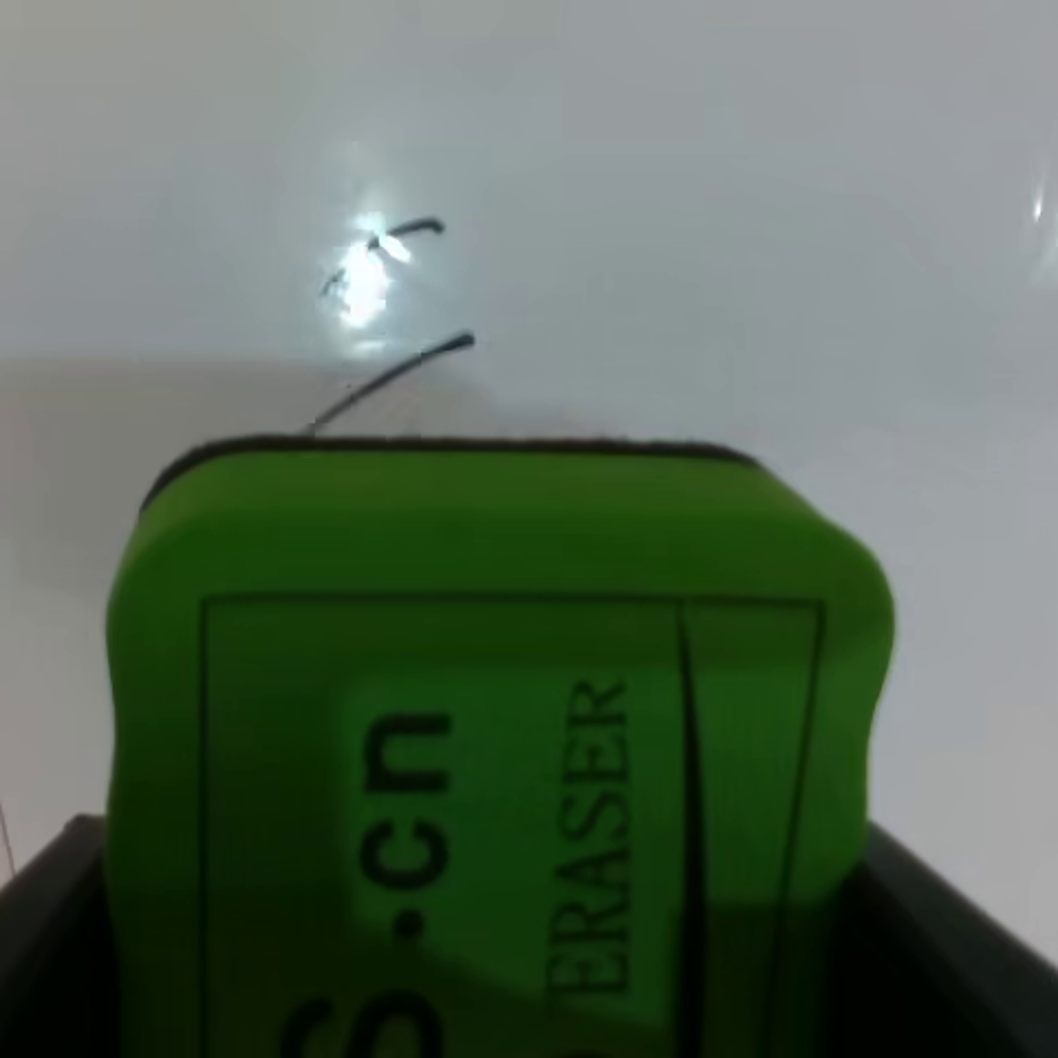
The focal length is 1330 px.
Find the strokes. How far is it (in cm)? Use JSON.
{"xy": [393, 378], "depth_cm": 25.5}
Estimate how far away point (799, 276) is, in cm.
26.5
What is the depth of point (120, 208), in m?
0.241
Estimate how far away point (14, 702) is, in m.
0.253
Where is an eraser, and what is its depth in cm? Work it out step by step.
Pixel: (499, 752)
Endpoints: (116, 746), (868, 753)
Apparent size = √((868 − 116)² + (753 − 746)²) = 752 px
Real size ≈ 5.5 cm
Distance = focal length × real size ÷ apparent size = 1330 × 5.5 ÷ 752 = 9.7 cm
